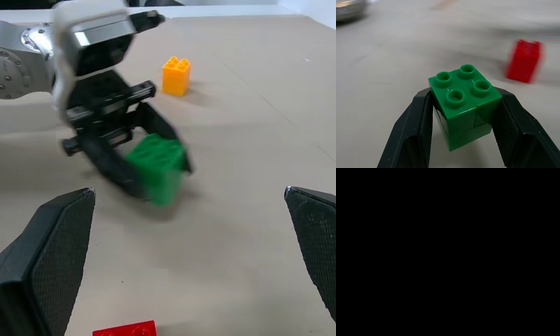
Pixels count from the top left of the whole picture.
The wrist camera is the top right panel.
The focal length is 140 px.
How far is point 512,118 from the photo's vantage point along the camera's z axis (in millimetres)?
63

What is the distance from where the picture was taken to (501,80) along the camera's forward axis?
17.1 cm

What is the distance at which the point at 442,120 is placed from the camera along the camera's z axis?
79 millimetres

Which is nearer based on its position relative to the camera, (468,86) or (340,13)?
(468,86)

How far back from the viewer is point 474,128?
8.3 centimetres

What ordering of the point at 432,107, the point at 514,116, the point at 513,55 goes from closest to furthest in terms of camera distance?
the point at 514,116, the point at 432,107, the point at 513,55

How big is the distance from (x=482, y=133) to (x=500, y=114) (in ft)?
0.07

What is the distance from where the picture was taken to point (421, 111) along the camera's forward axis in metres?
0.07

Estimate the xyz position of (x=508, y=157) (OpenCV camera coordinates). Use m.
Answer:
(0.029, 0.036, 0.066)

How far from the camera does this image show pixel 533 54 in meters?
0.15

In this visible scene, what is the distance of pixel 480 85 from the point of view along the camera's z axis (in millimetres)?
81

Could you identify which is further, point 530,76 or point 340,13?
point 340,13

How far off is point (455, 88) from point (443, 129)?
0.03 metres

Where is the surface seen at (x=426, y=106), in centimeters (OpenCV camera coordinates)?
(-1.2, 1.2, 7.3)

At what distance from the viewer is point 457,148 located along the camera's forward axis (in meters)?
0.09

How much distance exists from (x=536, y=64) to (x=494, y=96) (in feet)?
0.35

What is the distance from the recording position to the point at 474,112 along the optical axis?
0.07 meters

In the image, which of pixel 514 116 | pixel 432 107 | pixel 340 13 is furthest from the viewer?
pixel 340 13

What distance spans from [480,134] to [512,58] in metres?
0.11

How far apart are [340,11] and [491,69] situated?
38.6 centimetres

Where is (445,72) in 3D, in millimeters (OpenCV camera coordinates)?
(-2, -7, 89)

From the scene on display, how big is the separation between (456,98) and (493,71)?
125mm

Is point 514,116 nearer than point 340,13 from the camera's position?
Yes
